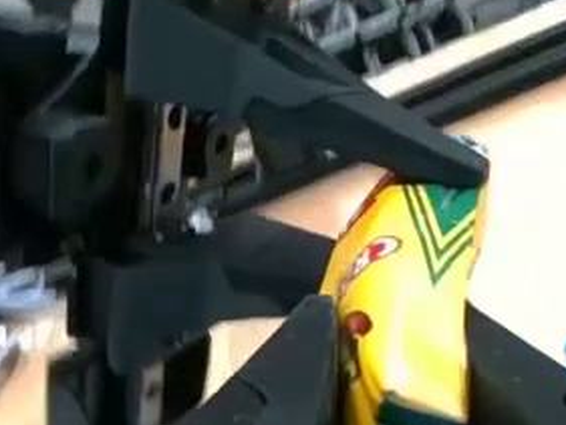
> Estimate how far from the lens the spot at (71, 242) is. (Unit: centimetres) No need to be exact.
15 centimetres.
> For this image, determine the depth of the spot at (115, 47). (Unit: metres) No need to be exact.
0.14 metres.
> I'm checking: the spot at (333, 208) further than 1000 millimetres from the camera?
Nope.
